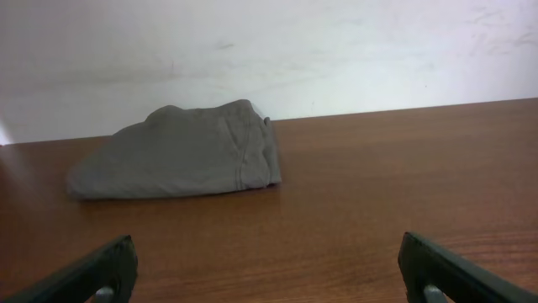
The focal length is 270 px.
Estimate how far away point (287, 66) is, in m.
0.581
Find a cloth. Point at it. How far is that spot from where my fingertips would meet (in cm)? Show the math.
Where the fingertips would meet: at (266, 249), depth ≈ 9.5 cm
Cloth: at (200, 151), depth ≈ 46.1 cm
Forward = object depth - fingertip depth = 46.1 - 9.5 = 36.6 cm
Right of the fingertips ≈ -11.6 cm
Down from the fingertips ≈ -3.6 cm
Total distance = √(forward² + right² + down²) = √(36.6² + (-11.6)² + (-3.6)²) = 38.6 cm
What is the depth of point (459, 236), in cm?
31.4
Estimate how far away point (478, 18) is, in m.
0.567
